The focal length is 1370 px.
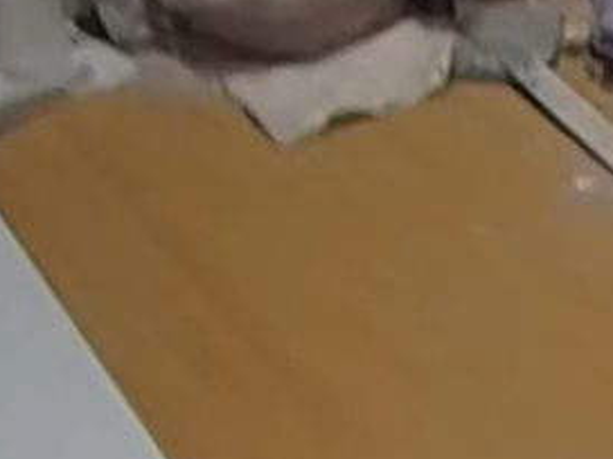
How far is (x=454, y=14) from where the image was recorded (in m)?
1.255

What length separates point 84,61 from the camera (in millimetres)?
1258

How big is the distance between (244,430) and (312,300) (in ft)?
0.482

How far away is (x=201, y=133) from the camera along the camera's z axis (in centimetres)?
107.5

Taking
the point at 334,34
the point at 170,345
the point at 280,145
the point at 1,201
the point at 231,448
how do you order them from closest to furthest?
the point at 231,448 → the point at 170,345 → the point at 1,201 → the point at 280,145 → the point at 334,34

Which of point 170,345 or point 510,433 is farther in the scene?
point 170,345

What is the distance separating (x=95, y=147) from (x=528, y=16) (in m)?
0.439

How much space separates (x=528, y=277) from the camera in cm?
89.5

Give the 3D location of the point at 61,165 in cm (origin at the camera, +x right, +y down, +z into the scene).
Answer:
(-17.4, -4.6, 99.5)

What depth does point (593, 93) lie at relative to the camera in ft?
3.627

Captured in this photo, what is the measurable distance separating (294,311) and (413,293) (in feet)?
0.257

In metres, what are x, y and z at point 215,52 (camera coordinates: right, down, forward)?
(-0.080, -0.157, 1.223)

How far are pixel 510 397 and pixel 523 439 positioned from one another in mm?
41

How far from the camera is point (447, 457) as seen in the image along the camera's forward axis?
74.3 centimetres

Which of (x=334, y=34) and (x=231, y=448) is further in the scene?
(x=334, y=34)

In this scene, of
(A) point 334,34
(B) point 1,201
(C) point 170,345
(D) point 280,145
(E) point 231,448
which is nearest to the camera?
(E) point 231,448

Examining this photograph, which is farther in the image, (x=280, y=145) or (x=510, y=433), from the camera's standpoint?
(x=280, y=145)

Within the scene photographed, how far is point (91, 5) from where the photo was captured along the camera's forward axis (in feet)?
4.252

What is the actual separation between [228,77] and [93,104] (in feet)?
0.562

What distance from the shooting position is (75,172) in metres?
0.999

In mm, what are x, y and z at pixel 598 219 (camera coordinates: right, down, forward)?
(205, -7, 950)

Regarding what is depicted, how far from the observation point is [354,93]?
1150mm

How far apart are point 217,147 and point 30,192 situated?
0.161 m
